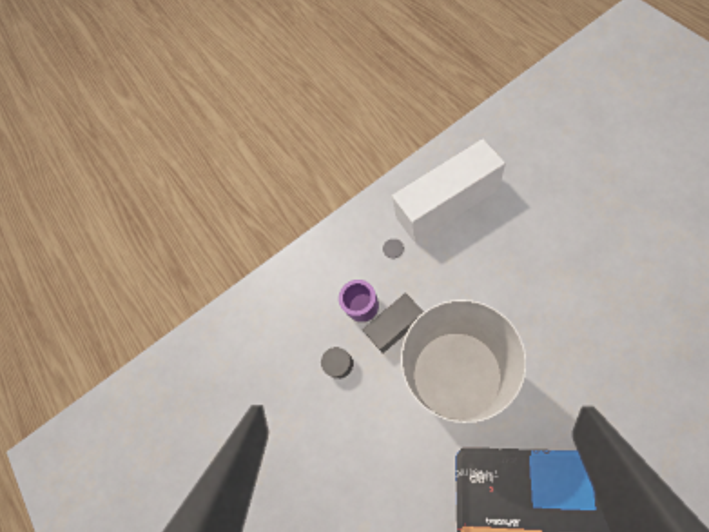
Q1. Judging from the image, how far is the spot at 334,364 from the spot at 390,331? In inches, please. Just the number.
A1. 2.6

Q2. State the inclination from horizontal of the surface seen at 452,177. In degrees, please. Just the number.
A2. 0

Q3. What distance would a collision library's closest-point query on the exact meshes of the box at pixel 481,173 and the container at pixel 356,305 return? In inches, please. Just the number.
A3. 3.0

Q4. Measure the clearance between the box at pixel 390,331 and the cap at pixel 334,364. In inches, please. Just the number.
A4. 1.0

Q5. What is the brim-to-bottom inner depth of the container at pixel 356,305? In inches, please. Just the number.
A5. 1.3

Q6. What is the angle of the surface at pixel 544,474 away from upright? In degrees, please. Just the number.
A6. 90

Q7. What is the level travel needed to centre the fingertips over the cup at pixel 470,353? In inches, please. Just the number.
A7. 2.2

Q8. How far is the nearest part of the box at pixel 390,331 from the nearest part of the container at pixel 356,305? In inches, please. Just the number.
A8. 0.3

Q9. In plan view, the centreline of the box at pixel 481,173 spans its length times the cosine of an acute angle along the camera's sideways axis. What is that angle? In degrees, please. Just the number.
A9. 30

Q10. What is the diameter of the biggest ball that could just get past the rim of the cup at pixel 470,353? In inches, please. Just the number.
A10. 3.7

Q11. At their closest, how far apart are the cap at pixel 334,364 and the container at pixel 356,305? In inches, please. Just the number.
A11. 1.3

